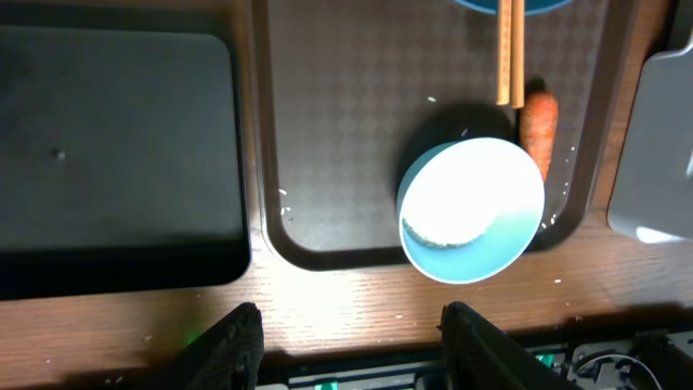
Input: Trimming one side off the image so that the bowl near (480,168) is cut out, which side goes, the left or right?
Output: Right
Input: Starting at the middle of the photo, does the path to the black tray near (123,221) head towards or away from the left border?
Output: Towards
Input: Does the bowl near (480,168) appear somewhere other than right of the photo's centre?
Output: No
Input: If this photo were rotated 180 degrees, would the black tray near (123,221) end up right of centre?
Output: Yes
